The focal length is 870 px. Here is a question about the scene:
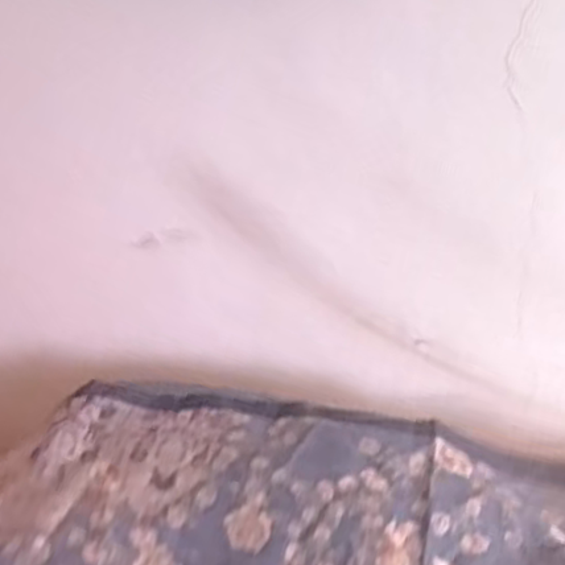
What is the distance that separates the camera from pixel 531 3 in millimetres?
624

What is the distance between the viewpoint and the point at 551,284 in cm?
76.8

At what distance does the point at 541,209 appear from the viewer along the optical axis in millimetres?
727

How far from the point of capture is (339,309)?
0.826 meters

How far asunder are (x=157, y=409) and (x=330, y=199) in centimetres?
23.6

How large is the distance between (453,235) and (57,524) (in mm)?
400

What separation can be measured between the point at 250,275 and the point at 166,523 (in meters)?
0.247

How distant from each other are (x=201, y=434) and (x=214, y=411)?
3.1 centimetres

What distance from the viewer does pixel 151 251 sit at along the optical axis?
80.6 centimetres

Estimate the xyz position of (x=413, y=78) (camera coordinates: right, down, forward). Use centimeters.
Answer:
(10.3, -16.0, 67.7)

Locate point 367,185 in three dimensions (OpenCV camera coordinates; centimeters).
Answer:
(7.3, -8.3, 74.1)

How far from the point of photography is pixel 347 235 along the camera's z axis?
2.536 ft

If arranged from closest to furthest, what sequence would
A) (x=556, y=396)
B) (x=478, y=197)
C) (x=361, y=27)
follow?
(x=361, y=27)
(x=478, y=197)
(x=556, y=396)

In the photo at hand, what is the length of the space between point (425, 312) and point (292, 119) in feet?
0.719

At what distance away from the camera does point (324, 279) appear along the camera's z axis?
80.9cm

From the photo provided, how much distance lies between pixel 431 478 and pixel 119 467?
25.1 centimetres

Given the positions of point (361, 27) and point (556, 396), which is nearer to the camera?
point (361, 27)

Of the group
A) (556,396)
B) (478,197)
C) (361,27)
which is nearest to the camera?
(361,27)

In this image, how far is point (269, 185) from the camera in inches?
29.69

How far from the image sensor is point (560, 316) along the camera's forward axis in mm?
789

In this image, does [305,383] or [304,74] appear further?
[305,383]

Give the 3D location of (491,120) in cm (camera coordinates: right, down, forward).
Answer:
(16.6, -12.9, 68.6)

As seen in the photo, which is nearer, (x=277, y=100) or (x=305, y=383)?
(x=277, y=100)
